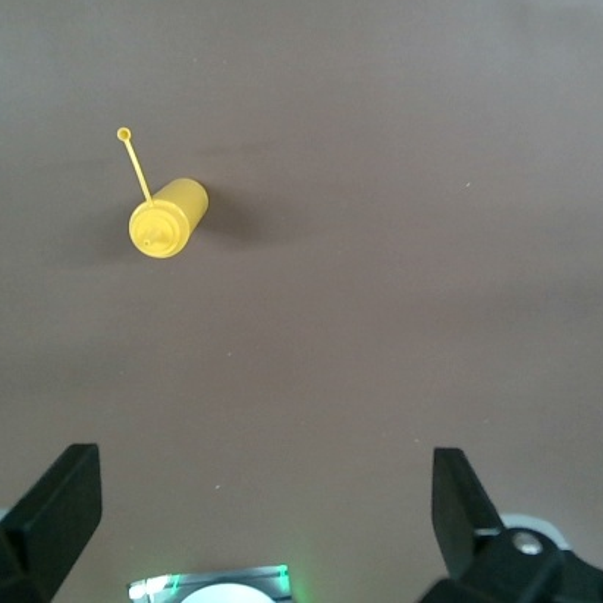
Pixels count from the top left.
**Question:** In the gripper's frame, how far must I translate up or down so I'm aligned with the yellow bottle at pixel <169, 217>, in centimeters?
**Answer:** up 5.5

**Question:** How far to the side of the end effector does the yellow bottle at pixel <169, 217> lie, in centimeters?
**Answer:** left 9.4

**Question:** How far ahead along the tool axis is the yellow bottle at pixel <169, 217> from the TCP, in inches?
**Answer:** 11.2

